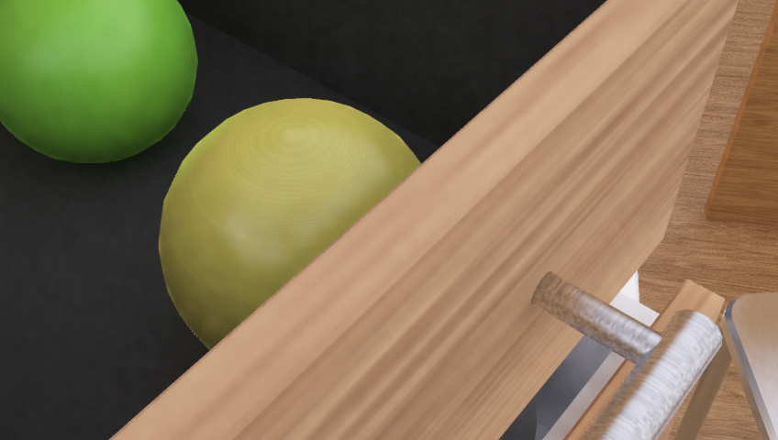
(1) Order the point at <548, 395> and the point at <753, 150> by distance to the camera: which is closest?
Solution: point at <548, 395>
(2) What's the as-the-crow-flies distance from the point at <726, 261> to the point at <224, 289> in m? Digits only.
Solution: 1.73
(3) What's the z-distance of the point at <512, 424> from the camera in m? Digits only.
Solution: 0.30
